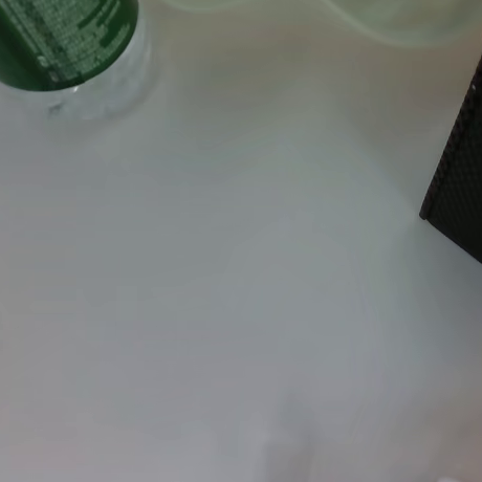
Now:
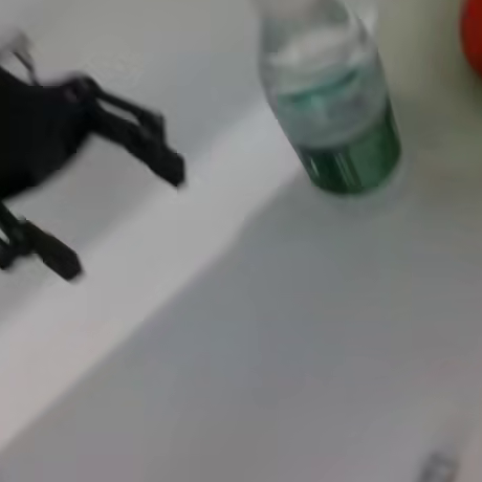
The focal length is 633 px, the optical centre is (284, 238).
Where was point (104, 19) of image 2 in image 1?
out of view
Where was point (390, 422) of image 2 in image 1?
[173, 460]
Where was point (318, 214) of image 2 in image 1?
[16, 128]
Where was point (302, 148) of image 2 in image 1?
out of view
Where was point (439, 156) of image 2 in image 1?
[203, 21]
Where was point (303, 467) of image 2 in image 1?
out of view
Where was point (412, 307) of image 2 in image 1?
[189, 263]
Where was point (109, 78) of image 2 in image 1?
out of view
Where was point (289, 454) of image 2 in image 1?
out of view
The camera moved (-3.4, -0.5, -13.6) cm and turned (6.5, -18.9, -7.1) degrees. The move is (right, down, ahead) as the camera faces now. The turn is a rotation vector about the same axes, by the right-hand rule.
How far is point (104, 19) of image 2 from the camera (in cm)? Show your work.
Same point in image 1: out of view, so can't triangulate
Estimated depth ≈ 57.0 cm
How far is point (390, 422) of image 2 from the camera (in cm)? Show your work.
Same point in image 1: (173, 460)
Lens distortion: small
With the camera's turn undone = (173, 460) rotated by (-6.5, 18.9, 7.1) degrees = (351, 539)
Shift in y = 539 − 422 = 117 px
Pixels from centre = 539 − 238 = 301 px
Depth = (focal length × move down − pixels from centre × move ahead) / shift = (633 × (-0.5) − 301 × (-13.6)) / 117 = (-316.5 − (-4093.6)) / 117 = 3777.1 / 117 = 32.3 cm
